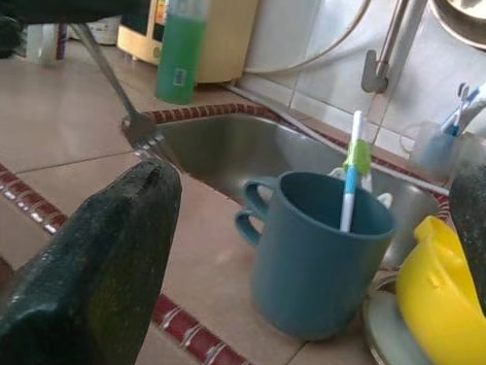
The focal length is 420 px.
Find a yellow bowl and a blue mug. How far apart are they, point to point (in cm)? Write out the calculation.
Yellow bowl: pixel (436, 291), depth ≈ 23.5 cm
Blue mug: pixel (314, 268), depth ≈ 24.8 cm
Gap across the image ≈ 6.9 cm
Depth gap = 24.8 - 23.5 = 1.3 cm
Total distance = √(gap across the image² + depth gap²) = √(6.9² + 1.3²) = 7.0 cm
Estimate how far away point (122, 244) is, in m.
0.067
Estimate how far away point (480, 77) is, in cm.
65.5
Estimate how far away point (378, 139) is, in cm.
75.7
